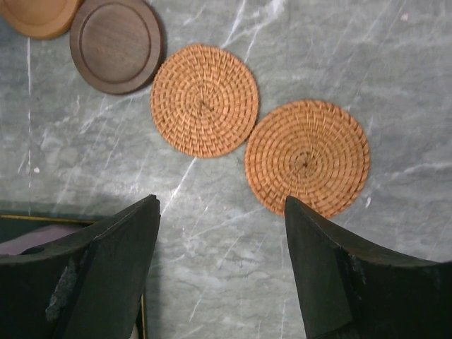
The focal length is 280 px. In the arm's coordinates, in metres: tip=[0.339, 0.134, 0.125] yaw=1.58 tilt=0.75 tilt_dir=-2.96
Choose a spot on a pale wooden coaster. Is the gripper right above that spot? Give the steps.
Pale wooden coaster: at (39, 14)
Where the gripper would land: (245, 173)
Offset right in the image ≈ -0.191 m
Offset up in the image ≈ 0.144 m
Image right, in the arm's axes = (cos(yaw), sin(yaw)) = (cos(1.58), sin(1.58)) = (-0.009, 1.000)
Image up, in the arm's axes = (-sin(yaw), cos(yaw)) = (-1.000, -0.009)
Move = offset right × image right + offset up × image up = -0.191 × (-0.009, 1.000) + 0.144 × (-1.000, -0.009) = (-0.142, -0.192) m
Target = tip + move = (0.339, 0.134) + (-0.142, -0.192) = (0.197, -0.058) m
Length of the move = √((-0.142)² + (-0.192)²) = 0.239 m
Lined up (within 0.02 m)? 0.239 ≥ 0.02, so no
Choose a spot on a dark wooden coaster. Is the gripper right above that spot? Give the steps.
Dark wooden coaster: at (115, 44)
Where the gripper would land: (245, 173)
Offset right in the image ≈ -0.117 m
Offset up in the image ≈ 0.115 m
Image right, in the arm's axes = (cos(yaw), sin(yaw)) = (cos(1.58), sin(1.58)) = (-0.009, 1.000)
Image up, in the arm's axes = (-sin(yaw), cos(yaw)) = (-1.000, -0.009)
Move = offset right × image right + offset up × image up = -0.117 × (-0.009, 1.000) + 0.115 × (-1.000, -0.009) = (-0.114, -0.118) m
Target = tip + move = (0.339, 0.134) + (-0.114, -0.118) = (0.225, 0.016) m
Length of the move = √((-0.114)² + (-0.118)²) = 0.164 m
Lined up (within 0.02 m)? 0.164 ≥ 0.02, so no
